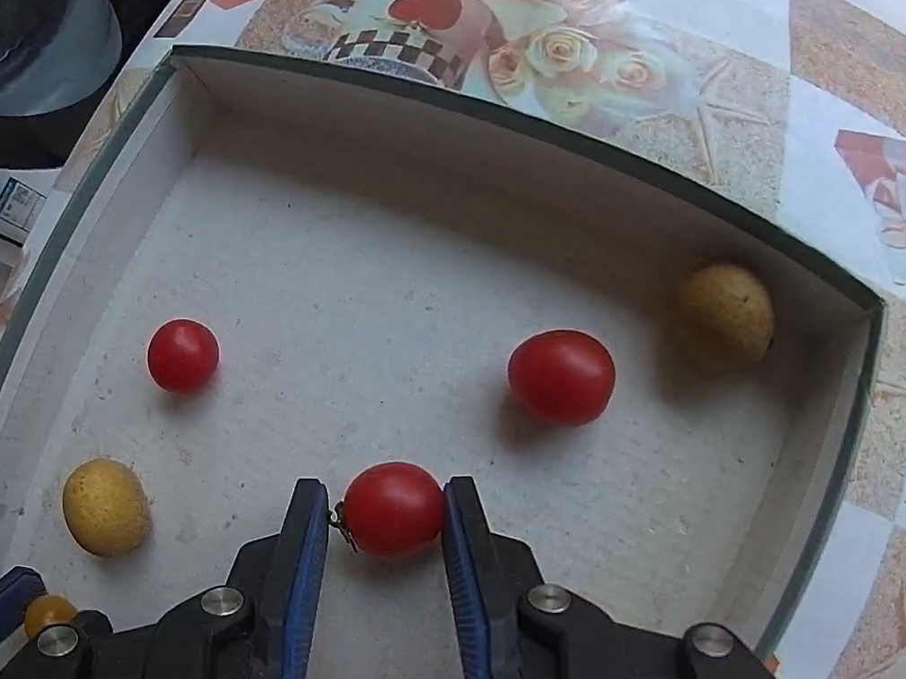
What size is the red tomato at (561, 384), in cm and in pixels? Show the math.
True size ≈ 2.1 cm
Endpoints: (561, 329), (561, 424)
Size in pixels = 424 − 329 = 95 px
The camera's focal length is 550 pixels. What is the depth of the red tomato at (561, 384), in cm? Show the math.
Distance = focal length × true size ÷ size in pixels = 550 × 2.1 ÷ 95 = 12.2 cm
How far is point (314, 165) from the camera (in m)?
0.159
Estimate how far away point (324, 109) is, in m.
0.145
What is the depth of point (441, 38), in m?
0.161
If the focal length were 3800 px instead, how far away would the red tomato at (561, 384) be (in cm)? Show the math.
Distance = focal length × true size ÷ size in pixels = 3800 × 2.1 ÷ 95 = 84.0 cm
